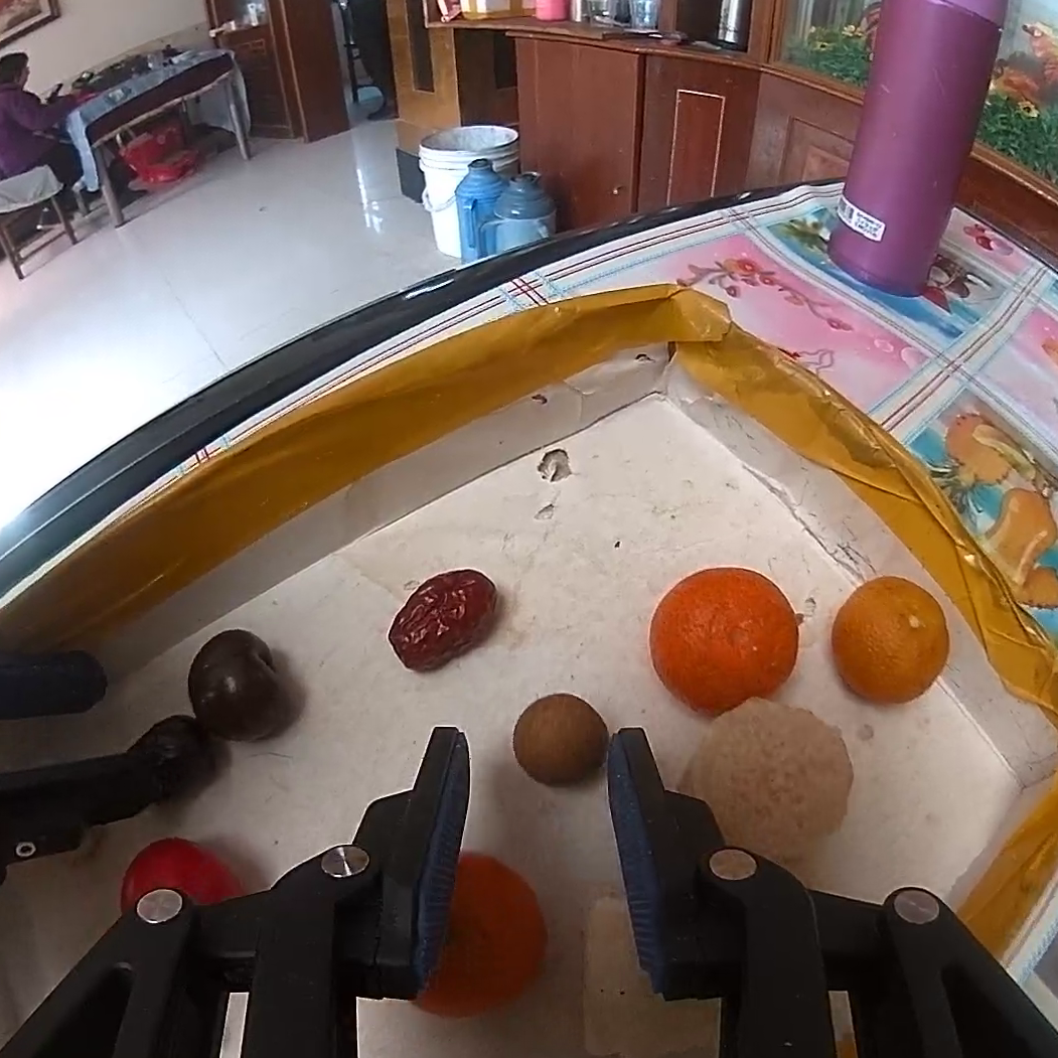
Check which of the purple flask located at (930, 138) and the small round brown fruit located at (562, 738) is farther from the camera.
[A] the purple flask
[B] the small round brown fruit
Answer: A
The small round brown fruit located at (562, 738) width?
Answer: 0.8 inches.
